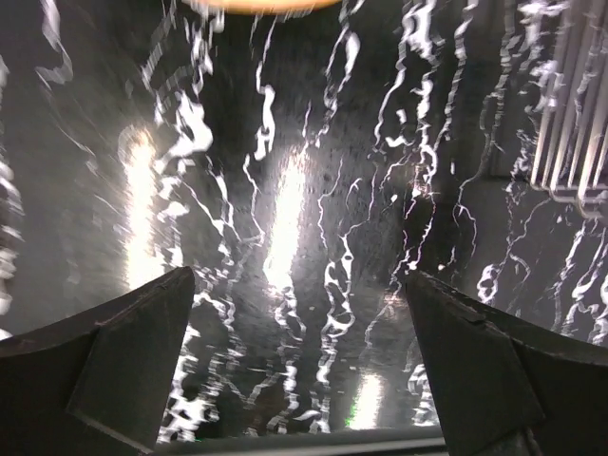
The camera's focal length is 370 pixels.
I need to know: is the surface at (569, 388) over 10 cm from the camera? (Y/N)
N
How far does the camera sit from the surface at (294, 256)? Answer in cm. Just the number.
32
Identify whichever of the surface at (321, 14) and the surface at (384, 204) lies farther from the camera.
surface at (384, 204)
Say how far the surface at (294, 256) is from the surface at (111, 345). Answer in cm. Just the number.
24
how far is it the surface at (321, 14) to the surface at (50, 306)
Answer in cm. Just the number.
30
